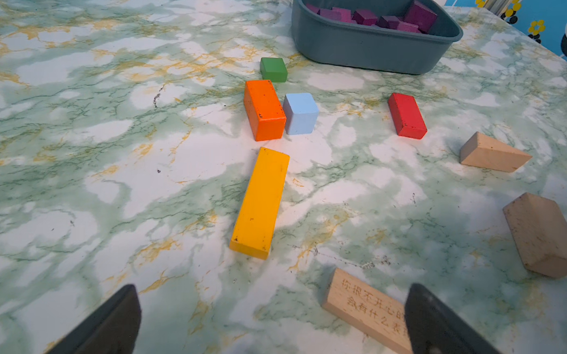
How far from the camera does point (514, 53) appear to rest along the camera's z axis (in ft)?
1.79

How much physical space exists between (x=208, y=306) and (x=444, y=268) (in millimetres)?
194

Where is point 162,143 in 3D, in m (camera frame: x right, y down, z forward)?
(-0.118, -0.032, 0.257)

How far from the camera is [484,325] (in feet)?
0.75

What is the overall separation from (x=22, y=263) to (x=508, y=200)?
434mm

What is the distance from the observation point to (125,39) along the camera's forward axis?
0.33m

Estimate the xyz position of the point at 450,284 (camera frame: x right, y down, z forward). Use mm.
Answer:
(134, 79, 241)

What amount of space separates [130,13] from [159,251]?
350 millimetres

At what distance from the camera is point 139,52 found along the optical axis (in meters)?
0.32

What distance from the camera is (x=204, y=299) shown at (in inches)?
7.73

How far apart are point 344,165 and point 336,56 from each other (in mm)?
168

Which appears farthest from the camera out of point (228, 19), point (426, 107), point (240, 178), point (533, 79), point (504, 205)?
point (533, 79)

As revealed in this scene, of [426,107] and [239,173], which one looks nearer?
[239,173]

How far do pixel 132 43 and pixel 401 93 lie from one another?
0.36 meters

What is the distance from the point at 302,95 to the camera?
291mm

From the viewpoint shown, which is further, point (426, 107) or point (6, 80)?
point (426, 107)

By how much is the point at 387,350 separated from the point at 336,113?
0.23 metres

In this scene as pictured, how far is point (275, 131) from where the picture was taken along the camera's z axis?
277 mm

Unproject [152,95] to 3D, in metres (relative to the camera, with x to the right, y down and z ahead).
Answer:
(-0.147, -0.086, 0.289)

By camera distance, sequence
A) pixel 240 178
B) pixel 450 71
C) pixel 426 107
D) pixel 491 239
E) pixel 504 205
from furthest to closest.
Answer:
pixel 450 71 > pixel 426 107 > pixel 504 205 > pixel 491 239 > pixel 240 178

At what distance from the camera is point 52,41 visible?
304 mm

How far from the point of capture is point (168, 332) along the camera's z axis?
0.598 ft

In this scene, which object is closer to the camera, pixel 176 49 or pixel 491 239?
pixel 491 239
